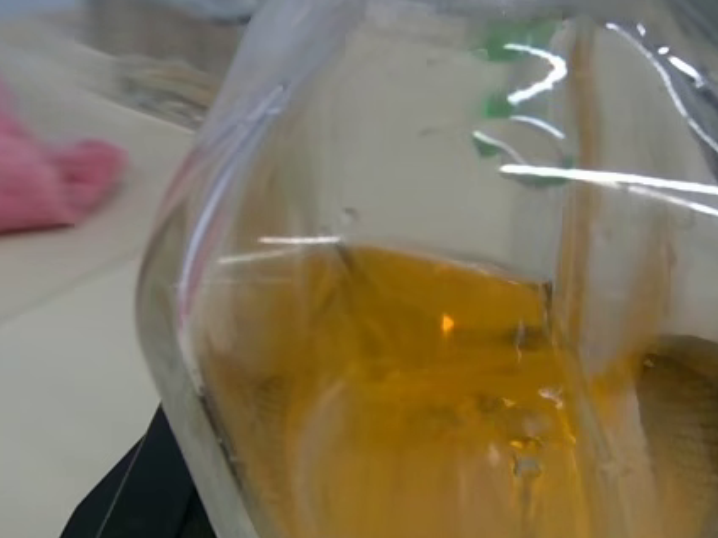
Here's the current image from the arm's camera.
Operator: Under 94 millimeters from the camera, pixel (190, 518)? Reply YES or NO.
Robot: YES.
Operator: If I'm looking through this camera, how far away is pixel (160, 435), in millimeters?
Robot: 66
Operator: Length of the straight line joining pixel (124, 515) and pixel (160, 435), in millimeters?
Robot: 9
